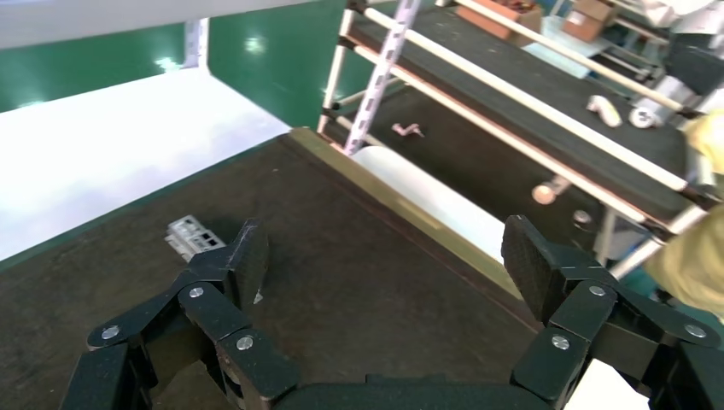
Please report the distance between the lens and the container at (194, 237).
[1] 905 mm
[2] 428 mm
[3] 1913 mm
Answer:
2
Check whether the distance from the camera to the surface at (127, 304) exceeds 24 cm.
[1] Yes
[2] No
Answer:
1
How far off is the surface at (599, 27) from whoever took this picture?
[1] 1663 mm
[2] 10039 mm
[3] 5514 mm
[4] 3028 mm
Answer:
4
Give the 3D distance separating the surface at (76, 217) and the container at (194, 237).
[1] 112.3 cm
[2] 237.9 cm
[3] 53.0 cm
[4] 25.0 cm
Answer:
4
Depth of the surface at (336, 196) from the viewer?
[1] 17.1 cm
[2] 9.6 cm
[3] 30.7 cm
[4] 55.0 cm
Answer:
4
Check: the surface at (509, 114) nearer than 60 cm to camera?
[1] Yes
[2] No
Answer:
2
